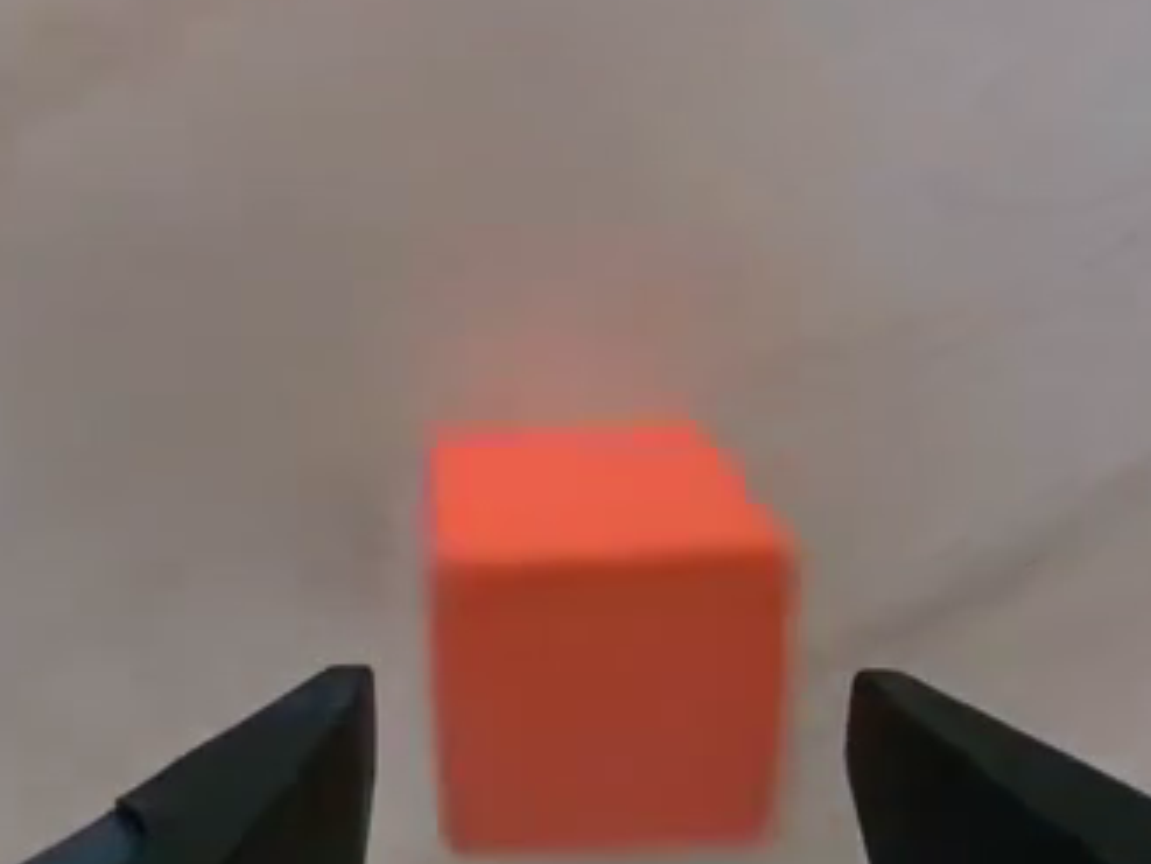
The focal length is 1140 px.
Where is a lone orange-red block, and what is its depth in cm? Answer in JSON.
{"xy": [599, 631], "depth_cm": 9.1}
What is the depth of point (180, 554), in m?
0.123
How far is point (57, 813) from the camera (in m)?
0.136
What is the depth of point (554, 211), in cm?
11.1
